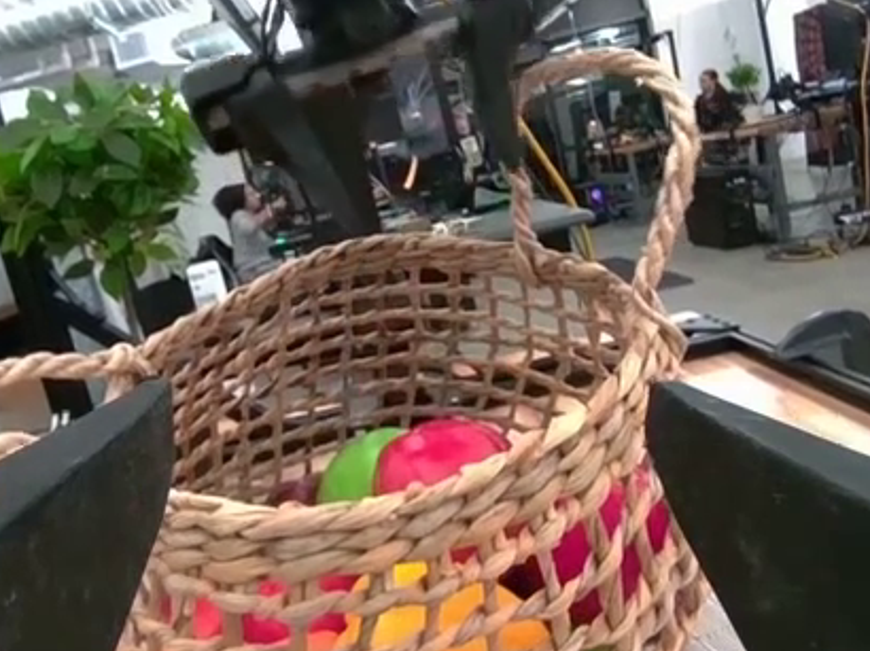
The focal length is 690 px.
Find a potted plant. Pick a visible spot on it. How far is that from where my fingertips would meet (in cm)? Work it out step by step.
Where the fingertips would meet: at (426, 406), depth: about 10.9 cm
Potted plant: at (81, 177), depth: about 57.8 cm
Forward = object depth - fingertip depth = 57.8 - 10.9 = 46.9 cm
Right of the fingertips: about -24.7 cm
Down from the fingertips: about -11.4 cm
Straight-line distance = sqrt(forward^2 + right^2 + down^2) = sqrt(46.9^2 + (-24.7)^2 + (-11.4)^2) = 54.2 cm
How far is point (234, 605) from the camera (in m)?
0.205
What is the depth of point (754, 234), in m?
4.363
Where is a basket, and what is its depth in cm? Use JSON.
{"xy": [408, 327], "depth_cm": 46.5}
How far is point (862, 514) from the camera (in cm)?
6.7
